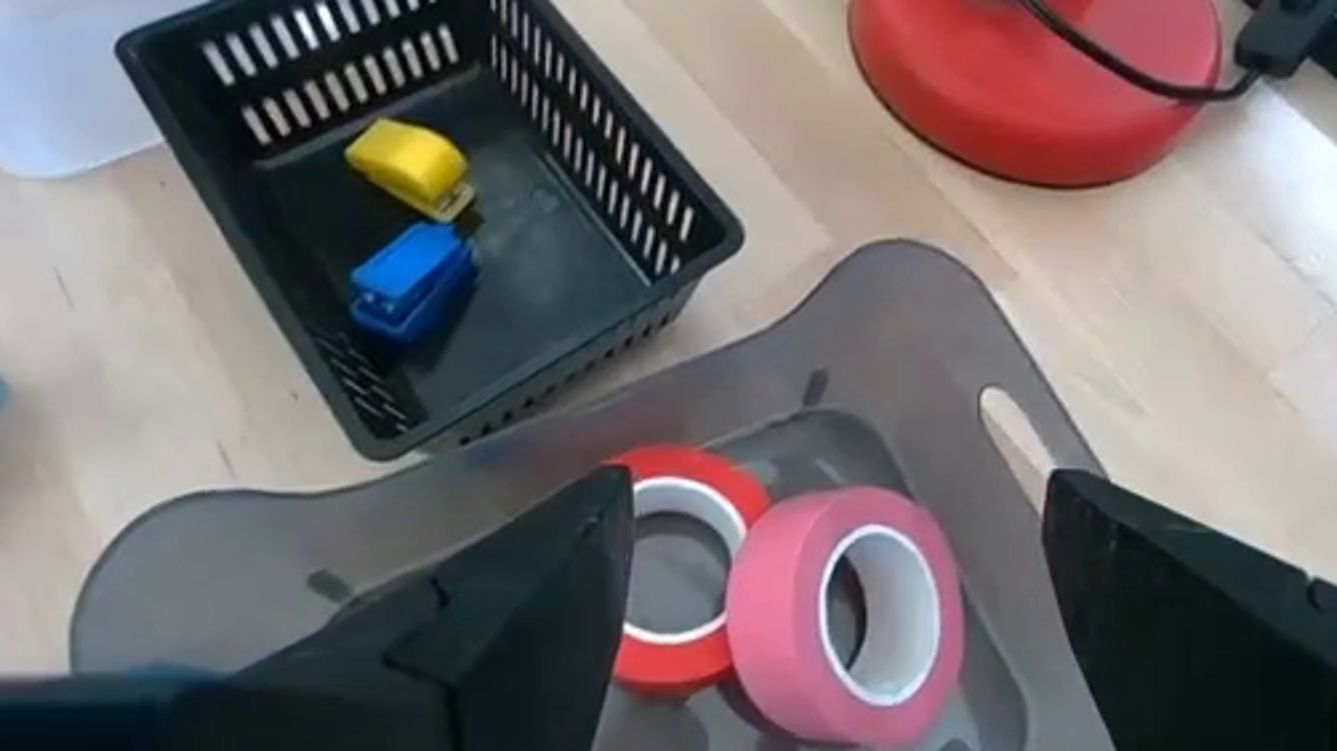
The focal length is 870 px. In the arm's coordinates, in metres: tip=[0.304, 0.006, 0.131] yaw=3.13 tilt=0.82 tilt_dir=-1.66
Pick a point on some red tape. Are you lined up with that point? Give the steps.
Red tape: pixel (677, 568)
Where the gripper would land if lowered vertically: (769, 633)
Gap right in the picture: about -0.023 m
Gap up in the picture: about 0.022 m
Picture right, in the arm's axes = (cos(yaw), sin(yaw)) = (cos(3.13), sin(3.13)) = (-1.000, 0.012)
Picture up, in the arm's axes = (-sin(yaw), cos(yaw)) = (-0.012, -1.000)
Move = gap right * picture right + gap up * picture up = -0.023 * (-1.000, 0.012) + 0.022 * (-0.012, -1.000) = (0.023, -0.022) m
New position = tip + move = (0.304, 0.006) + (0.023, -0.022) = (0.327, -0.016) m
Distance to move = sqrt(0.023^2 + (-0.022)^2) = 0.032 m
Lined up (within 0.02 m)? 0.032 >= 0.02, so no
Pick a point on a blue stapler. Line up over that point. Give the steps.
Blue stapler: pixel (411, 278)
Where the gripper would land if lowered vertically: (769, 633)
Gap right in the picture: about -0.105 m
Gap up in the picture: about 0.101 m
Picture right, in the arm's axes = (cos(yaw), sin(yaw)) = (cos(3.13), sin(3.13)) = (-1.000, 0.012)
Picture up, in the arm's axes = (-sin(yaw), cos(yaw)) = (-0.012, -1.000)
Move = gap right * picture right + gap up * picture up = -0.105 * (-1.000, 0.012) + 0.101 * (-0.012, -1.000) = (0.104, -0.102) m
New position = tip + move = (0.304, 0.006) + (0.104, -0.102) = (0.408, -0.096) m
Distance to move = sqrt(0.104^2 + (-0.102)^2) = 0.146 m
Lined up before moving (within 0.02 m)? 0.146 >= 0.02, so no
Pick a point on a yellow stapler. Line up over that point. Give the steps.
Yellow stapler: pixel (406, 158)
Where the gripper would land if lowered vertically: (769, 633)
Gap right in the picture: about -0.115 m
Gap up in the picture: about 0.145 m
Picture right, in the arm's axes = (cos(yaw), sin(yaw)) = (cos(3.13), sin(3.13)) = (-1.000, 0.012)
Picture up, in the arm's axes = (-sin(yaw), cos(yaw)) = (-0.012, -1.000)
Move = gap right * picture right + gap up * picture up = -0.115 * (-1.000, 0.012) + 0.145 * (-0.012, -1.000) = (0.113, -0.146) m
New position = tip + move = (0.304, 0.006) + (0.113, -0.146) = (0.417, -0.140) m
Distance to move = sqrt(0.113^2 + (-0.146)^2) = 0.185 m
Lined up before moving (within 0.02 m)? 0.185 >= 0.02, so no
